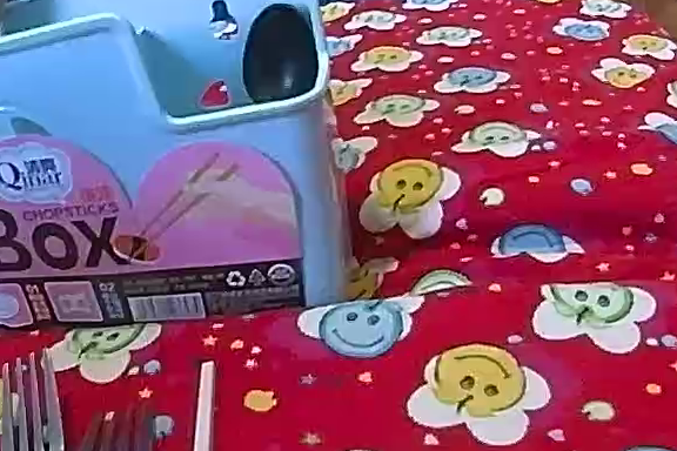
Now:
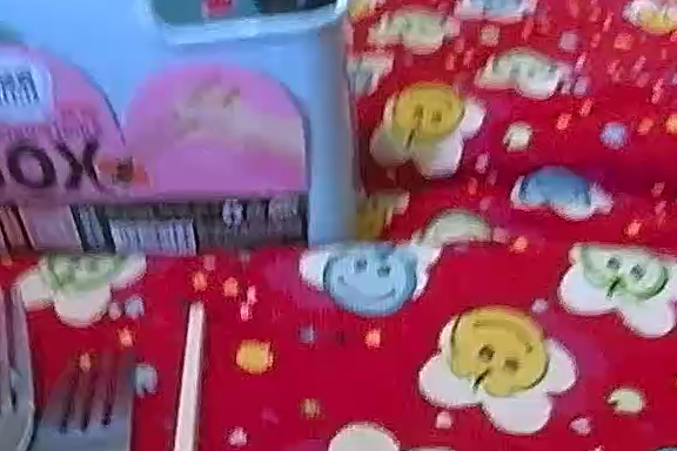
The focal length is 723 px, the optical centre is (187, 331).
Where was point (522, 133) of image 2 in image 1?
[497, 192]
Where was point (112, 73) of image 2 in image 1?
[123, 159]
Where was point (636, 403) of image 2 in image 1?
[607, 411]
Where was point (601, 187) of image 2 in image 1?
[573, 235]
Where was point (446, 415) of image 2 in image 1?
[433, 435]
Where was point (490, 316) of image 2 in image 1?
[470, 350]
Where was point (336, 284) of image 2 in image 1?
[331, 334]
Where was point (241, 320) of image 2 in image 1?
[247, 370]
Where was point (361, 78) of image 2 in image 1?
[348, 155]
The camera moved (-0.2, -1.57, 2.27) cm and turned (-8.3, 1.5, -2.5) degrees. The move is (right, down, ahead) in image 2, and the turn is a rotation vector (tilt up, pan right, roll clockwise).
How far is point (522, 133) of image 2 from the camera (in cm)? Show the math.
Same point in image 1: (497, 192)
Lens distortion: too large to triangulate
Depth by eye ≈ 22.5 cm
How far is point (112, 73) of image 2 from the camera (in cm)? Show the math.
Same point in image 1: (123, 159)
Lens distortion: too large to triangulate
Depth by eye ≈ 18.0 cm
